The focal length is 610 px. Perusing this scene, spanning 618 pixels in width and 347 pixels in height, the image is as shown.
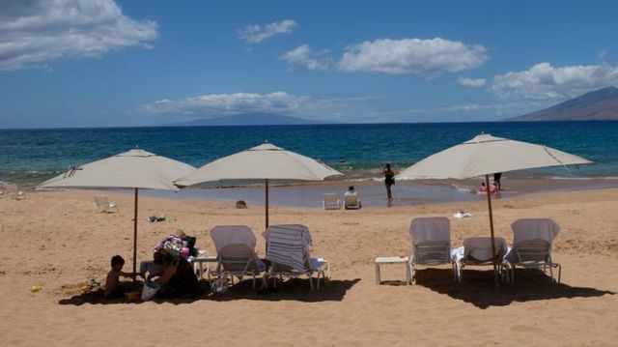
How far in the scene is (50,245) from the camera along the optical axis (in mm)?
12180

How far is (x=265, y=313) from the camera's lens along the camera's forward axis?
7.25 m

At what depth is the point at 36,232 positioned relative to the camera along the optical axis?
537 inches

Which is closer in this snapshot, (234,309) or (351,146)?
(234,309)

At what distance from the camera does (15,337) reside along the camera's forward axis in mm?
6387

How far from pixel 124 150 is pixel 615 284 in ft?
237

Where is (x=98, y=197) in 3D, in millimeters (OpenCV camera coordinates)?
(-6000, 686, 17312)

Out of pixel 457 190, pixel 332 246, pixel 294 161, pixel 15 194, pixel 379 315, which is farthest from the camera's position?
pixel 457 190

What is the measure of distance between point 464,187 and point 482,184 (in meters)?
2.57

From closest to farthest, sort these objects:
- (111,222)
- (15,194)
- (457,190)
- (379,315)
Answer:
1. (379,315)
2. (111,222)
3. (15,194)
4. (457,190)

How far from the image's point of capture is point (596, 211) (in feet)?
49.9

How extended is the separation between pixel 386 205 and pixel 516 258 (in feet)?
42.7

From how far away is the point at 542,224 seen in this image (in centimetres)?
797

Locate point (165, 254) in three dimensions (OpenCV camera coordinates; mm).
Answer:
(-1916, 1084, 8133)

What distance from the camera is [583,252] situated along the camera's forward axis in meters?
10.5

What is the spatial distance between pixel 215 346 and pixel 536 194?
19.8 metres

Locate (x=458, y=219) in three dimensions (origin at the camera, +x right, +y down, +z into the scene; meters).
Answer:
(3.64, 1.13, 14.84)

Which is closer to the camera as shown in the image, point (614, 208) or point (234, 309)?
point (234, 309)

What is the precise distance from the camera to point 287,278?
925cm

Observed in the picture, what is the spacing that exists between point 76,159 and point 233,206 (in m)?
40.2

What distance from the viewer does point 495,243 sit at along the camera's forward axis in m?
8.34

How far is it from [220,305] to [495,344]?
11.3 feet

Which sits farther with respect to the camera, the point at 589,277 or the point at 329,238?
the point at 329,238
